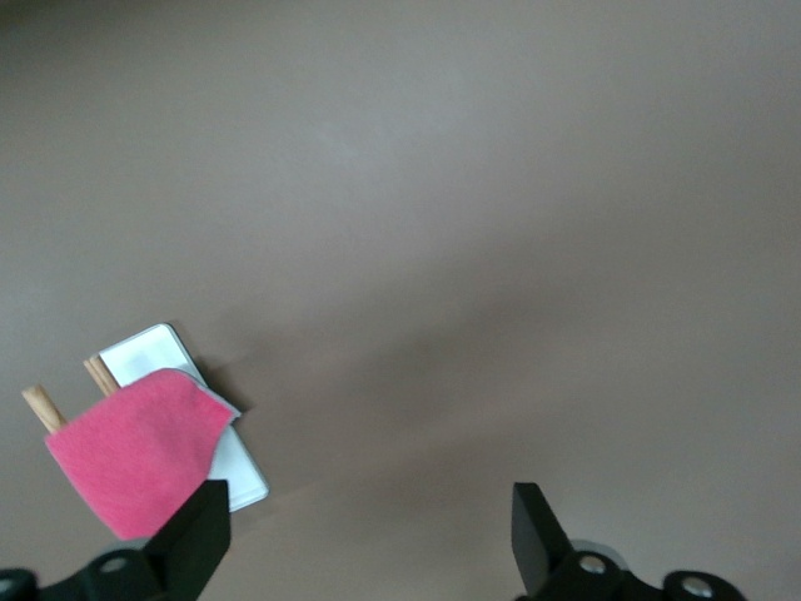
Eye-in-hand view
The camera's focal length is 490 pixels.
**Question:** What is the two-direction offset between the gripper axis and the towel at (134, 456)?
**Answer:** 24.3 centimeters to the left, then 10.4 centimeters down

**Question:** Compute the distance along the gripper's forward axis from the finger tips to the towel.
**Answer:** approximately 27.9 centimeters

